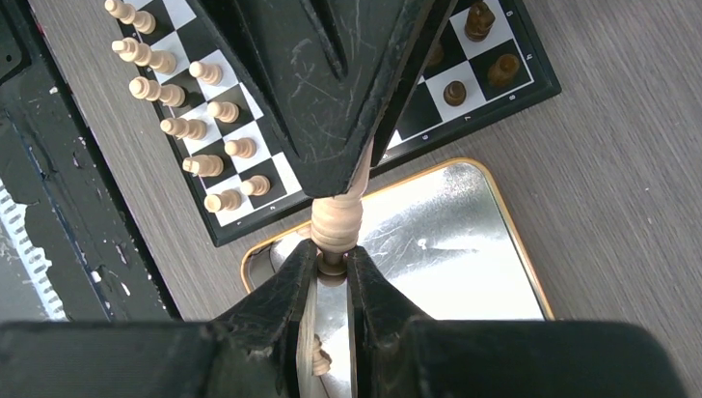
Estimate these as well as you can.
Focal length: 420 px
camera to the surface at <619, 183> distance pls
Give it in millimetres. 292mm
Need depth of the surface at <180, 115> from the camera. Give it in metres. 0.339m
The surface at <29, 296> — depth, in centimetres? 40.3cm
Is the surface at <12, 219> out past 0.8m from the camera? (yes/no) no
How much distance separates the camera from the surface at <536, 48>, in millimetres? 282mm
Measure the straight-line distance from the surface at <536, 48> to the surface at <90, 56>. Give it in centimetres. 37.3cm
